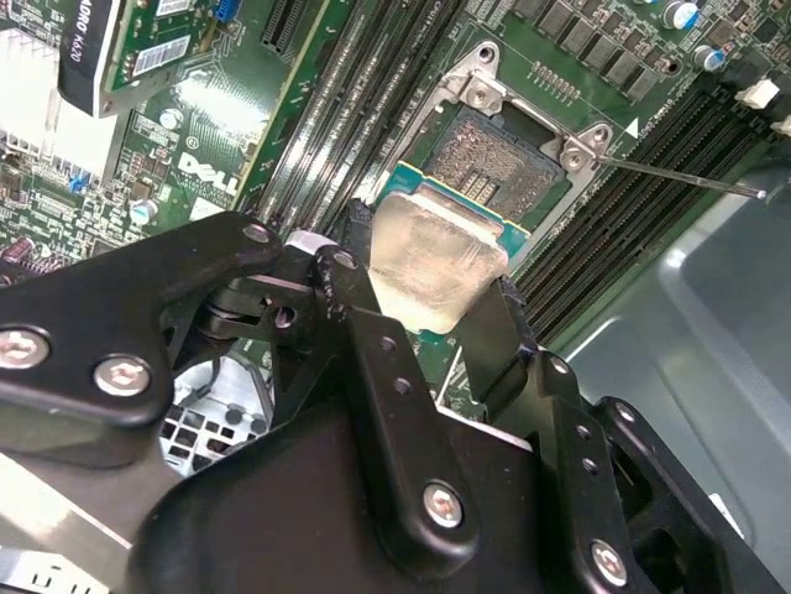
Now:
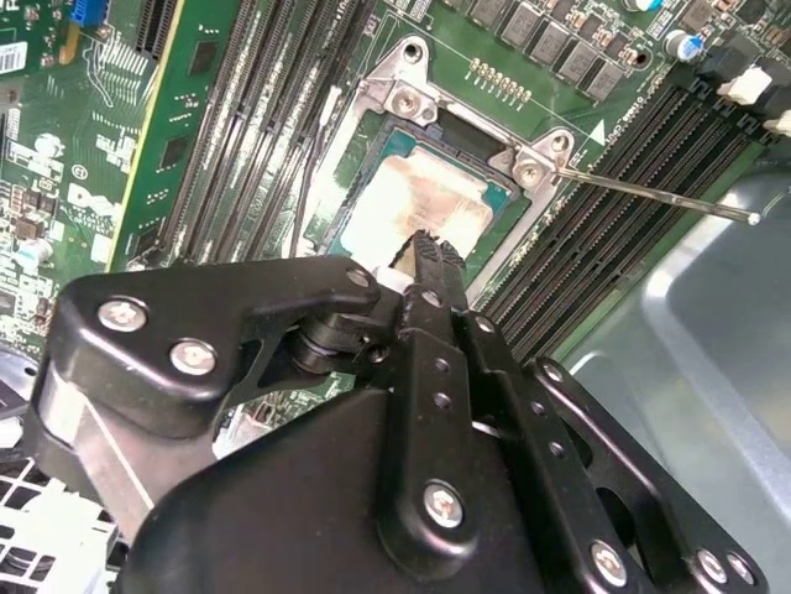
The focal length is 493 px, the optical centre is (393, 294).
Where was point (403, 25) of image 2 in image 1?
[480, 31]
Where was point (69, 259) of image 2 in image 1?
[170, 218]
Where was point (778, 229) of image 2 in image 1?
[780, 215]
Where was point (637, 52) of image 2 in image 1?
[670, 62]
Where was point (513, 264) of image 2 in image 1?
[552, 237]
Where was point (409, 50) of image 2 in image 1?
[484, 52]
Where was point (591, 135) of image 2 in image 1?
[626, 129]
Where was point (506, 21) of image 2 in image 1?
[566, 32]
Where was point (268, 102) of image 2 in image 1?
[363, 90]
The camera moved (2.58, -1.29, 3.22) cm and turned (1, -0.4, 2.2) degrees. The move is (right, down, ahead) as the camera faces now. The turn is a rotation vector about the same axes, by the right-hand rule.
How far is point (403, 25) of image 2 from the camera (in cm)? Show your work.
Match in image 1: (480, 31)
Lens distortion: small
With the camera's turn undone = (480, 31) rotated by (-1, 0.4, -2.2) degrees = (473, 38)
Parallax in x = 473 - 403 = 70 px
Pixels from centre = 473 - 393 = 80 px
Depth = (focal length * move right - pixels from centre * move ahead) / parallax = (493 * 2.58 - 80 * 3.22) / 70 = (1271.94 - 257.6) / 70 = 1014.34 / 70 = 14.5 cm
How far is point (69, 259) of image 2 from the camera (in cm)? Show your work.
Match in image 1: (170, 218)
Lens distortion: small
With the camera's turn undone = (170, 218) rotated by (-1, 0.4, -2.2) degrees = (172, 236)
Parallax in x = 172 - 69 = 103 px
Pixels from centre = 172 - 393 = -221 px
Depth = (focal length * move right - pixels from centre * move ahead) / parallax = (493 * 2.58 - (-221) * 3.22) / 103 = (1271.94 - (-711.62)) / 103 = 1983.56 / 103 = 19.3 cm
